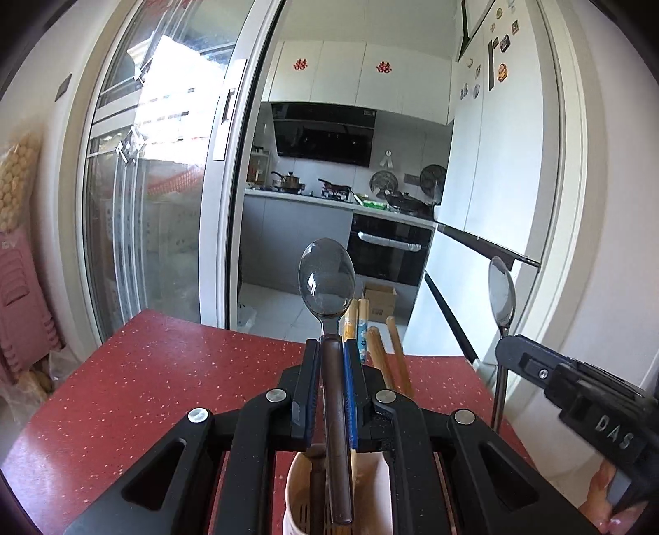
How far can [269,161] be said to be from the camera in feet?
7.305

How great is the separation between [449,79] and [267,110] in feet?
5.380

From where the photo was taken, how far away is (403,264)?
1.855 m

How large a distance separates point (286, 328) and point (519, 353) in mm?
1541

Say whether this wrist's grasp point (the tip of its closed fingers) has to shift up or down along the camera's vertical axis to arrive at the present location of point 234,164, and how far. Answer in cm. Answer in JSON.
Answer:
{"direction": "up", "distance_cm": 25.0}

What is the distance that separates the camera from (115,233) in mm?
519

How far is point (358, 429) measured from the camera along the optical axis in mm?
68

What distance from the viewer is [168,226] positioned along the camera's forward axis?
1.740ft

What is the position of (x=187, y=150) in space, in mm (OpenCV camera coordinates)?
(-308, -279, 423)

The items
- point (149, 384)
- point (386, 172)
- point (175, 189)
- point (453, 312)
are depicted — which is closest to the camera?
point (149, 384)

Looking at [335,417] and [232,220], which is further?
[232,220]

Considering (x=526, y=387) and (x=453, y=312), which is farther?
(x=453, y=312)

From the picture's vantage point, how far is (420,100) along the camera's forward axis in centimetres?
153.4

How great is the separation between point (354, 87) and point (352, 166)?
74.8 cm

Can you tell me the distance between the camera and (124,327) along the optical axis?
0.391 meters

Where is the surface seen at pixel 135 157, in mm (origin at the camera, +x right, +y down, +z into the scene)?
(-497, -314, 441)

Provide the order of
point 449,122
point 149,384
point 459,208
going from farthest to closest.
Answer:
1. point 449,122
2. point 459,208
3. point 149,384

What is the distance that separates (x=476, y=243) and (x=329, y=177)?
1774mm

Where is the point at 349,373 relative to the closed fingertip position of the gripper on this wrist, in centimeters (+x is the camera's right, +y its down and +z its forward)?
(0.7, 0.1, -3.6)

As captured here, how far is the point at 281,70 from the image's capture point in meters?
1.584

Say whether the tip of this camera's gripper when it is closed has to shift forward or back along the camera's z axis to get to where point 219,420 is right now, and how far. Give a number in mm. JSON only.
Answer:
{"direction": "back", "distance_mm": 61}

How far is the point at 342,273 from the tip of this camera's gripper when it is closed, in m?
0.040

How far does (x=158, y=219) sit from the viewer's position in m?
0.530

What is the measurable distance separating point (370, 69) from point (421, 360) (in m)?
2.120

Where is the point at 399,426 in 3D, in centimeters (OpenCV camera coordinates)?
(2.0, 4.3, 6.4)

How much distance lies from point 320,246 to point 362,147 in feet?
7.373

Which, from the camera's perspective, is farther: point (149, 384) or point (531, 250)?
point (531, 250)
